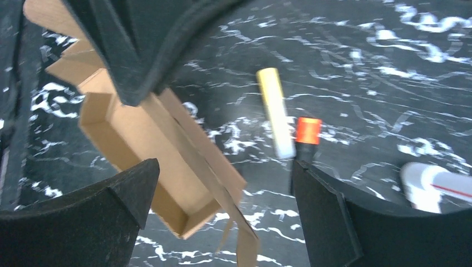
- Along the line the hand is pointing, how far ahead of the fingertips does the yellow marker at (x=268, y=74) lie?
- 6.8 inches
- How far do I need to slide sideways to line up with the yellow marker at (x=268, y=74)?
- right by 2.0 inches
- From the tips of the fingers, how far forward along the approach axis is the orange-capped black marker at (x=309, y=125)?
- 5.0 inches
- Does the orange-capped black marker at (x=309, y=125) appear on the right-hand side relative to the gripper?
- yes
